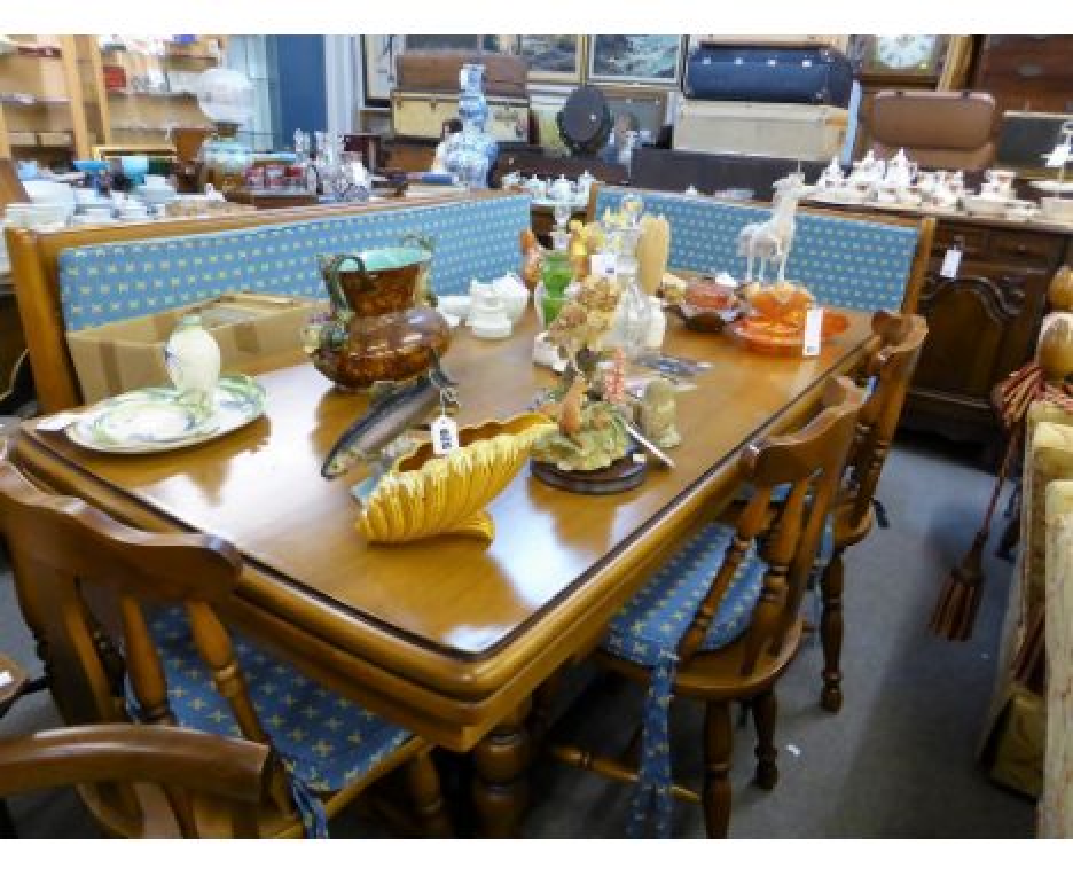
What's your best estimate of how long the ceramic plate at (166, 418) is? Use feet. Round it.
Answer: 1 ft
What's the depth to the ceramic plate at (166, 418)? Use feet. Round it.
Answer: 5 ft
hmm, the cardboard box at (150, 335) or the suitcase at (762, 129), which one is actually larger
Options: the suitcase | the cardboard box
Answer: the suitcase
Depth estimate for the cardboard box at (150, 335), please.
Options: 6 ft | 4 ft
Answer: 6 ft
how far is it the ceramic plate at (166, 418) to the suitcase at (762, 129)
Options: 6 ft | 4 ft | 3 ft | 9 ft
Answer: 9 ft
